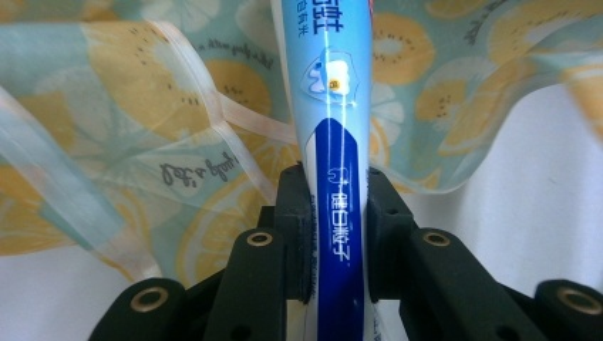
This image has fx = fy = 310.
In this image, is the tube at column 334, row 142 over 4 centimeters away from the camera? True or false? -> true
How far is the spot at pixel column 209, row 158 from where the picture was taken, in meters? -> 0.110 meters
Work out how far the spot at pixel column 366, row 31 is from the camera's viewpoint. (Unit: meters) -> 0.080 meters
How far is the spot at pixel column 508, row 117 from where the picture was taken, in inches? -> 6.2 inches
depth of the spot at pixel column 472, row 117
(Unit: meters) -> 0.151 meters
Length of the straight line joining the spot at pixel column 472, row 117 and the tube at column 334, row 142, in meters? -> 0.106 meters
